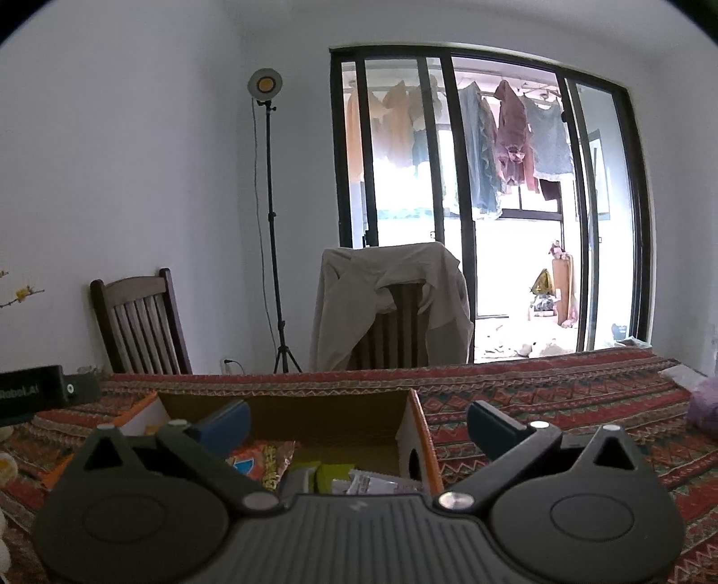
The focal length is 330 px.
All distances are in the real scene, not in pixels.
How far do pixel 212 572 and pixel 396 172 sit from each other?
213.7 centimetres

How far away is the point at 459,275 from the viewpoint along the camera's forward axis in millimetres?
1061

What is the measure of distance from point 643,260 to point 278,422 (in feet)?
9.09

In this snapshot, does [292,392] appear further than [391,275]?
No

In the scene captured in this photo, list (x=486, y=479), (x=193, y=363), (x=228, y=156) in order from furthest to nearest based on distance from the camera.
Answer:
(x=228, y=156)
(x=193, y=363)
(x=486, y=479)

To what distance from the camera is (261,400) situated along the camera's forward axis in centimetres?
36.9

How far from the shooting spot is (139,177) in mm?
892

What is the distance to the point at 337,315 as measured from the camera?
3.754 feet

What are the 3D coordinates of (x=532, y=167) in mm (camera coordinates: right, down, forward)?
(1549, -1414, 2474)

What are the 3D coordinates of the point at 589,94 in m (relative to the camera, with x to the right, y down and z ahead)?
(1.866, -1.872, 1.731)

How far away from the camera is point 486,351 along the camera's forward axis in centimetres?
305.8

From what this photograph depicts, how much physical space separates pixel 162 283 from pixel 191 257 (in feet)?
0.97

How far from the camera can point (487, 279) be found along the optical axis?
11.105 ft

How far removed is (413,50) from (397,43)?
11.8 centimetres

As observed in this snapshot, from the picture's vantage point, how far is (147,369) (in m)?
0.90

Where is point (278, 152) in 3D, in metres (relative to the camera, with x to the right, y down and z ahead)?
(-0.473, -0.999, 1.717)

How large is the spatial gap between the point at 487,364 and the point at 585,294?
6.347ft

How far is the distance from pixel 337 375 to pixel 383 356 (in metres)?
0.58

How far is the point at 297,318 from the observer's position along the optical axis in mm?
1886

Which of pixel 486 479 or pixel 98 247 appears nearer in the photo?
pixel 486 479

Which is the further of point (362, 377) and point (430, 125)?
point (430, 125)

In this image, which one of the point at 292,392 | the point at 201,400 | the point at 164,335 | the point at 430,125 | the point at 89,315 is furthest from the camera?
the point at 430,125

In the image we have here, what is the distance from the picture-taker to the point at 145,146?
0.89 meters
